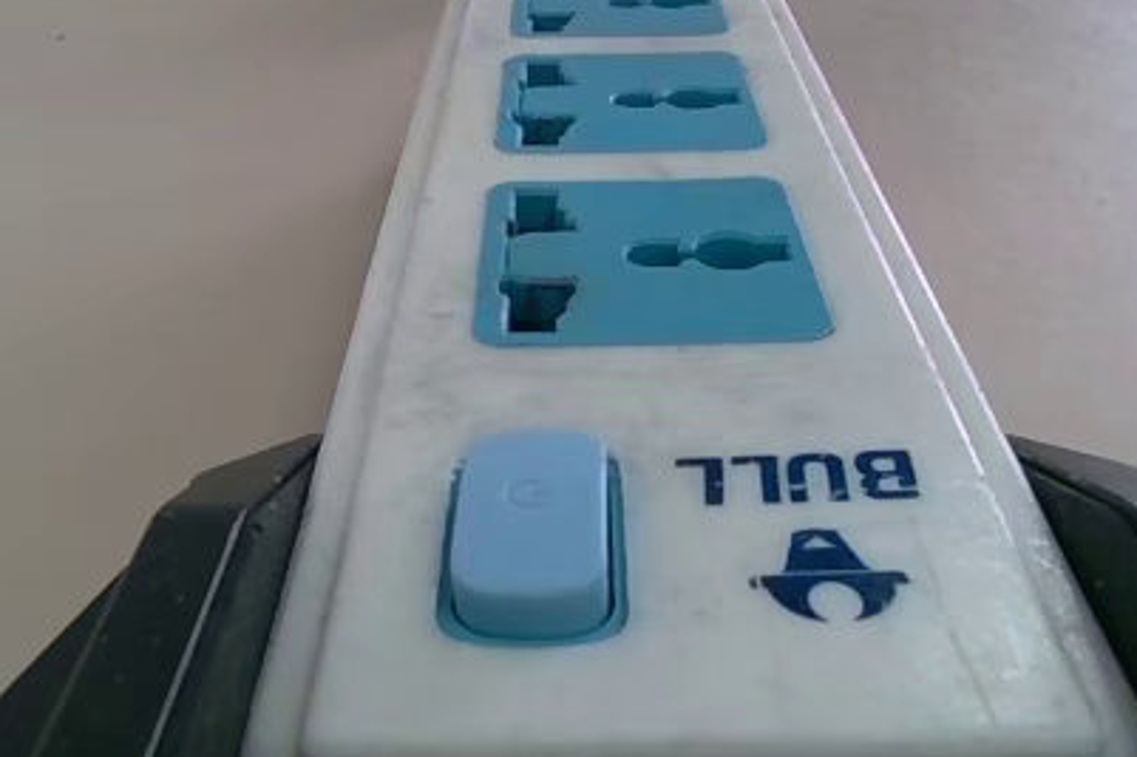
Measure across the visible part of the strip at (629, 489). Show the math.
Real size ≈ 5.5 cm
Edge pixels: (290, 571), (985, 404)
Size in pixels = √((985 - 290)² + (571 - 404)²) = 715 px
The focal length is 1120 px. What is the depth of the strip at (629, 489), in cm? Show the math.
Depth = focal length × real size / size in pixels = 1120 × 5.5 / 715 = 8.6 cm
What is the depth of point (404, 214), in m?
0.13
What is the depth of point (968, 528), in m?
0.08
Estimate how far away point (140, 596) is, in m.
0.07
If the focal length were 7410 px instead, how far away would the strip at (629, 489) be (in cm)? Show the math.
Depth = focal length × real size / size in pixels = 7410 × 5.5 / 715 = 57.0 cm
